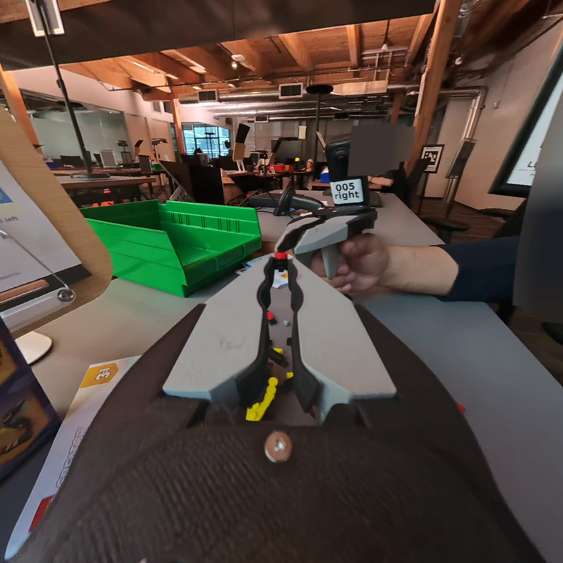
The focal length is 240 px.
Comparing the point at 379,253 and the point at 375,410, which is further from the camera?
the point at 379,253

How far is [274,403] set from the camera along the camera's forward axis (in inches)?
7.70

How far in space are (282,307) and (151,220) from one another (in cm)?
42.4

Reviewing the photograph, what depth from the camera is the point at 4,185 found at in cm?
21.2

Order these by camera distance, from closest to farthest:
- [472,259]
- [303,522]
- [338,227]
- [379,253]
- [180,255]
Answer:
[303,522], [338,227], [379,253], [472,259], [180,255]

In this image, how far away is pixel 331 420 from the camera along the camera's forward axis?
5.7 centimetres

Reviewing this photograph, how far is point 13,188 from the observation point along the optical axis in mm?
217

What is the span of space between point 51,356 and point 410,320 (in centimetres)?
40.7

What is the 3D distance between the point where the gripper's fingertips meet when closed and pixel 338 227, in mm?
91

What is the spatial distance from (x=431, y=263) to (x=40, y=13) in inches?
102.70

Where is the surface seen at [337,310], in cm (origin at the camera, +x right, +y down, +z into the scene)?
(2.2, 1.1, 9.2)

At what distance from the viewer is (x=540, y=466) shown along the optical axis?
15.6cm

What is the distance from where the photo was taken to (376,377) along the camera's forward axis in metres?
0.068

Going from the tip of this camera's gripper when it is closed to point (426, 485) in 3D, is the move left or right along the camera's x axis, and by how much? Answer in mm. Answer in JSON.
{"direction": "right", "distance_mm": 28}

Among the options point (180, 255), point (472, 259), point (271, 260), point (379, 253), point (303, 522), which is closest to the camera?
point (303, 522)

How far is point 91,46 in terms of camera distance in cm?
374.3

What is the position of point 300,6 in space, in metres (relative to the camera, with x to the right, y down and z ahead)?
(0.238, -3.360, 2.884)

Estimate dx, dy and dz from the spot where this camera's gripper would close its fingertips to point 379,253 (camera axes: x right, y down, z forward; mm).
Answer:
(124, -21, 145)

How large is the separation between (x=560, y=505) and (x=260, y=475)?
21.3 centimetres

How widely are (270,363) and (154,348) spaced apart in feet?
0.556

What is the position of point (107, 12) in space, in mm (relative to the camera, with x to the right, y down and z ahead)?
(-2548, -3946, 3464)

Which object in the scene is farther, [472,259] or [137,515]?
[472,259]

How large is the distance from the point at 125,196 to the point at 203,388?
2182 millimetres

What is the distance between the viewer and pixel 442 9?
8.102 ft

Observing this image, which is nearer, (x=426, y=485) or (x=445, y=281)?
(x=426, y=485)

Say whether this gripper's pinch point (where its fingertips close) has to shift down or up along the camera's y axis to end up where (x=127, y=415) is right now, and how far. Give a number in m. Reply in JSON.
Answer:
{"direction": "down", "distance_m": 0.048}

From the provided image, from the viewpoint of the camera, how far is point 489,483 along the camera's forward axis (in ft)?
0.157
